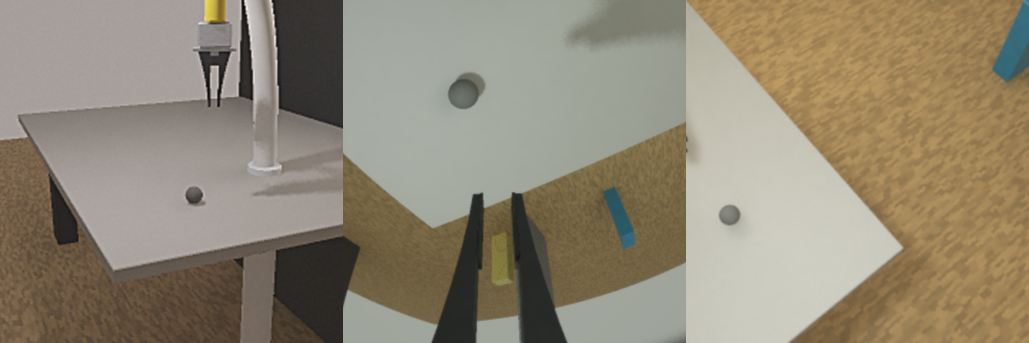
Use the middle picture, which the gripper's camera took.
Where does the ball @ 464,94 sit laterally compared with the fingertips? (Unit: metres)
left 0.038 m

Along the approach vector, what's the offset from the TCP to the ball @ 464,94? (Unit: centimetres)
18.2 cm

